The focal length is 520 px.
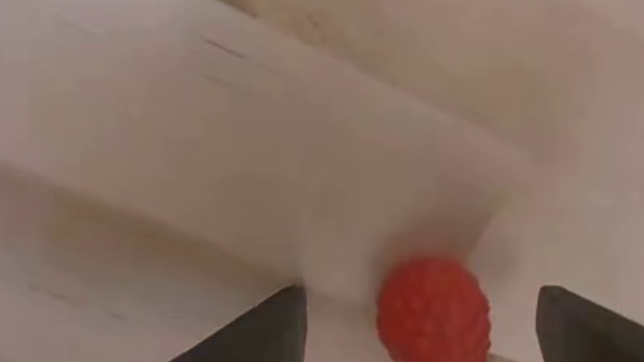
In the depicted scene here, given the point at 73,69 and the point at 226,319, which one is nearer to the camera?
the point at 73,69

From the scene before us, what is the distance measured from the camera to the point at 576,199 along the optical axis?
111 millimetres

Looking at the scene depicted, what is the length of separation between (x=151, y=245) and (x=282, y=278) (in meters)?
0.03

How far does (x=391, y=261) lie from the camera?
115mm

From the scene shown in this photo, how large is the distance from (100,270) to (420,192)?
6.9cm

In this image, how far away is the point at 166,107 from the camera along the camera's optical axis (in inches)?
3.97

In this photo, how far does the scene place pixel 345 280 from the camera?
0.12m

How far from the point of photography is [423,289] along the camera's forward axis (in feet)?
0.34

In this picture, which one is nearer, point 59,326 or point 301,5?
point 301,5

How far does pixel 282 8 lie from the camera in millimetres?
95

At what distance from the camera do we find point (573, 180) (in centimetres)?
11.0

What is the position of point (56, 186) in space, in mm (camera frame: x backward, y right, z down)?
(-106, -51, 1)

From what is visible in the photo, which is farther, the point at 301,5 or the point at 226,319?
the point at 226,319

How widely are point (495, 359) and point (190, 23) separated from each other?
104 millimetres

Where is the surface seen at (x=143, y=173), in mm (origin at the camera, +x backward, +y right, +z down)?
(-105, -34, -1)

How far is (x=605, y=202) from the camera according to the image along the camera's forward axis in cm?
11.2

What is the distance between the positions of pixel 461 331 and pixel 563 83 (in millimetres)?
55

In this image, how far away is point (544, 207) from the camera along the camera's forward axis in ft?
0.37

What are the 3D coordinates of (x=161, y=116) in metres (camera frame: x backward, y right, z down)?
(-0.102, -0.030, -0.012)

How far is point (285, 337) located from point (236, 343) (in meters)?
0.01

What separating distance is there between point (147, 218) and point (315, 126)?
0.128 ft
